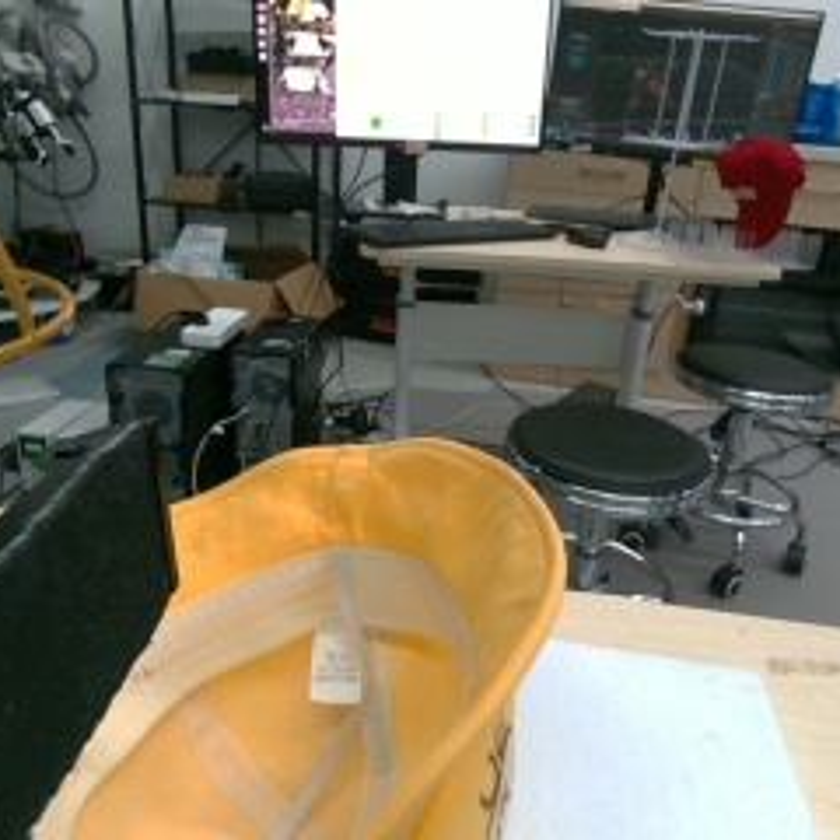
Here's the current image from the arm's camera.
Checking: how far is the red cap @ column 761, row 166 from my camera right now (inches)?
54.7
